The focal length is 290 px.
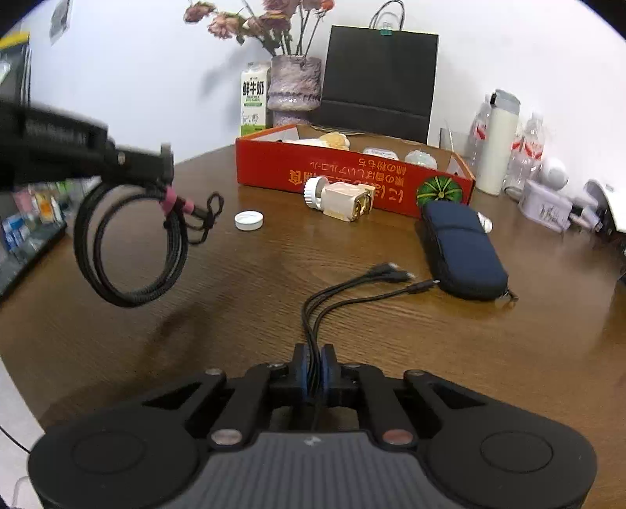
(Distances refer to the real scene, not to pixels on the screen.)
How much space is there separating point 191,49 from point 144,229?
0.837m

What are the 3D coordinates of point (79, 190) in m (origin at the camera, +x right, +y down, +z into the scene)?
(-1.447, -0.560, 1.290)

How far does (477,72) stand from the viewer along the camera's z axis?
47.8cm

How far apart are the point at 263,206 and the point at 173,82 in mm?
863

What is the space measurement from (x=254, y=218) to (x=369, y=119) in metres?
0.435

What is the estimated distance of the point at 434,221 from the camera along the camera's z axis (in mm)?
271

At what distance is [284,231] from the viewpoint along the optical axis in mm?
298

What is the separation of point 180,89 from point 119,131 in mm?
455

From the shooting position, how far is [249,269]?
24.2 centimetres

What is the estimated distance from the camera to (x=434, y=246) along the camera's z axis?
253mm

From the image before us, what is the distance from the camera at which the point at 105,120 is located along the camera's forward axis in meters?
0.958

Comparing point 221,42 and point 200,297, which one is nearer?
point 200,297

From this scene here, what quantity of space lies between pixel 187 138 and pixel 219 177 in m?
0.627

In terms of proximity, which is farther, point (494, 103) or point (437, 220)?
point (494, 103)

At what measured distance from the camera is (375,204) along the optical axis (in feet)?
1.175

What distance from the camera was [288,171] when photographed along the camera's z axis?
37.1 centimetres

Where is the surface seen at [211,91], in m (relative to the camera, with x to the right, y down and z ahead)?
(-0.331, -0.613, 0.749)

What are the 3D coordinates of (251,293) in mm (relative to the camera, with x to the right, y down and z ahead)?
(-47, 8, 217)

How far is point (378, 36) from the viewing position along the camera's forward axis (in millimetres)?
451

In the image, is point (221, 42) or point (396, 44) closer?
point (396, 44)

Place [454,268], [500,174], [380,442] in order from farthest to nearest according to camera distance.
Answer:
1. [500,174]
2. [454,268]
3. [380,442]

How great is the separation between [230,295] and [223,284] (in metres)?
0.014

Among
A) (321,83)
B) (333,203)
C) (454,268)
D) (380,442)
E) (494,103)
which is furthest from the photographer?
(321,83)
